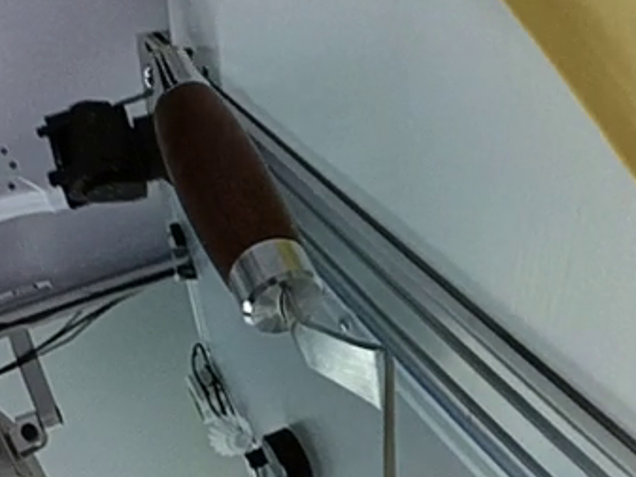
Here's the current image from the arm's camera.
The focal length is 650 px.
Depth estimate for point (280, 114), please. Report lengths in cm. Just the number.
47.3
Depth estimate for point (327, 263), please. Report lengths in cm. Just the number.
43.6
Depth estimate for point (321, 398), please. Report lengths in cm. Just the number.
53.6
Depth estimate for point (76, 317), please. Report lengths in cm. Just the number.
83.9
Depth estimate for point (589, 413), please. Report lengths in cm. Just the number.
24.8
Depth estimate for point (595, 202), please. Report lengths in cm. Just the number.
21.7
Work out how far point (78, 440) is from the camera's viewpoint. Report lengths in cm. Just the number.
139.8
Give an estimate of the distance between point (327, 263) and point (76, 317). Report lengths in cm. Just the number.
53.2
